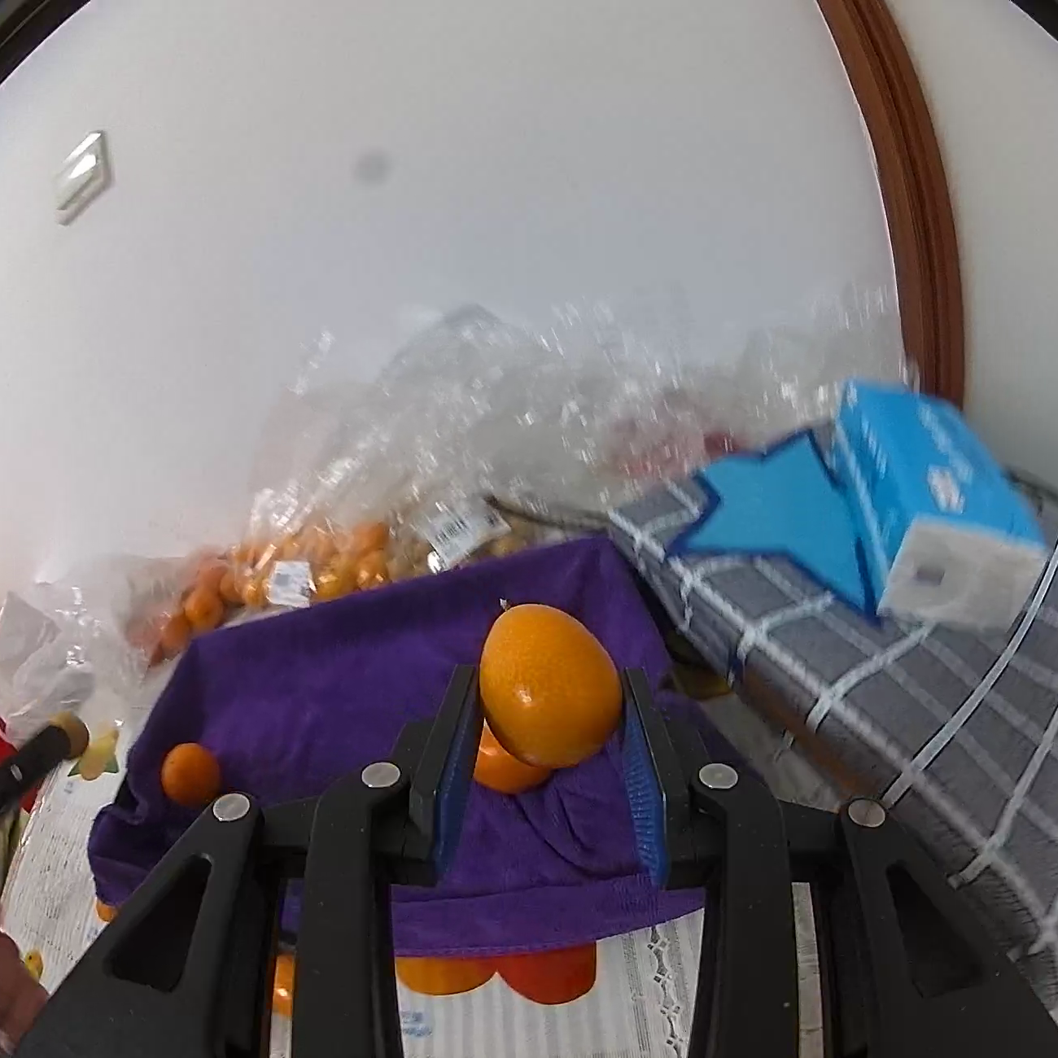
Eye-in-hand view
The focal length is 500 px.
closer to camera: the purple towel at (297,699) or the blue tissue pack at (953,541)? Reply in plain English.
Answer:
The purple towel at (297,699) and the blue tissue pack at (953,541) differ in depth, and the closer of them is the blue tissue pack.
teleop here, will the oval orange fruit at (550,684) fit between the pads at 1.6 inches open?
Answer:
yes
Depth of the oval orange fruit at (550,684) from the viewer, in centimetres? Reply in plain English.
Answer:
The distance from the camera to the oval orange fruit at (550,684) is 10.0 centimetres.
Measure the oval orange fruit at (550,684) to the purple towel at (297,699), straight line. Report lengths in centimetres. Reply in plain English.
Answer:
The straight-line distance between the oval orange fruit at (550,684) and the purple towel at (297,699) is 25.6 centimetres.
